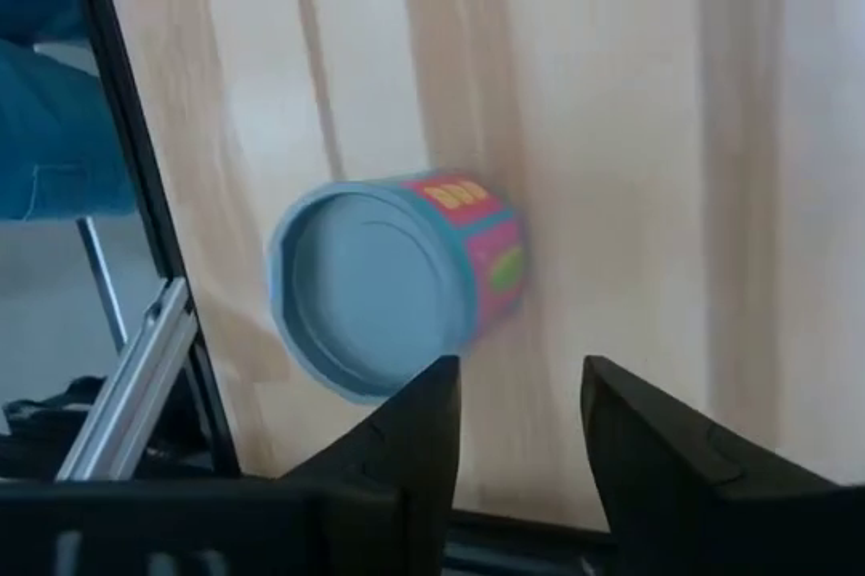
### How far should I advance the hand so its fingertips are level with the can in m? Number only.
0.040

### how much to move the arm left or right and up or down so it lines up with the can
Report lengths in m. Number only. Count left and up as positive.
[0.031, 0.017]

